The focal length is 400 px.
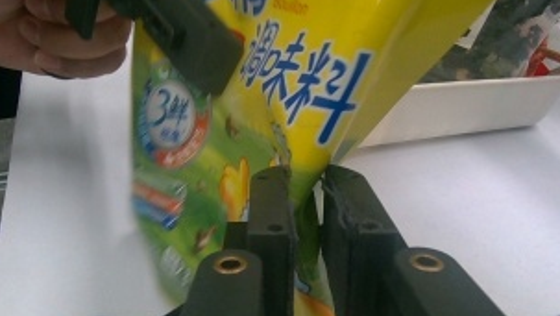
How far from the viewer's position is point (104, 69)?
0.213 m

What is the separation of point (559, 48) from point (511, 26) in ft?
0.132

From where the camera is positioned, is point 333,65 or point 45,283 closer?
point 333,65

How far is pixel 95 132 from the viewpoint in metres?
0.272

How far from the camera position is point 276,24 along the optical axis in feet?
0.331

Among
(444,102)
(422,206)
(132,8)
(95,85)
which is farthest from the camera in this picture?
(95,85)

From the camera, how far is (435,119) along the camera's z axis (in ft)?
0.917

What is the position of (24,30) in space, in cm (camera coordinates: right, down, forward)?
(-12.4, -6.2, 19.3)

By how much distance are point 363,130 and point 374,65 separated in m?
0.034

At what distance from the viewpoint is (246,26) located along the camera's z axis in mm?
123

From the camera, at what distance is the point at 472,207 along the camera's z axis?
0.247m

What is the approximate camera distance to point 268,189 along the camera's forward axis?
94 mm

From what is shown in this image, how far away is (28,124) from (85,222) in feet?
0.359

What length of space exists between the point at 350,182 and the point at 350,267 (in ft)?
0.084

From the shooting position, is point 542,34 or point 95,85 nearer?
point 542,34

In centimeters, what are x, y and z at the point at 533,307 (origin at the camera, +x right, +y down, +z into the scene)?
(12.2, 7.2, 19.2)

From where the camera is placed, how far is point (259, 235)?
0.242 ft

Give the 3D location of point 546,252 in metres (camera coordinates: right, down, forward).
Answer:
(0.147, 0.052, 0.222)

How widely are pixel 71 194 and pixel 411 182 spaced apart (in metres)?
0.206

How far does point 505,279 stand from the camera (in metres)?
0.204

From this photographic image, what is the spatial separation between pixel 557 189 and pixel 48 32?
31.4 cm

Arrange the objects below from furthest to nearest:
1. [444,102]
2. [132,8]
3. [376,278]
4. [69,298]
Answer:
[444,102]
[69,298]
[132,8]
[376,278]

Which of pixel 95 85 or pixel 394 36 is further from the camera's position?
pixel 95 85
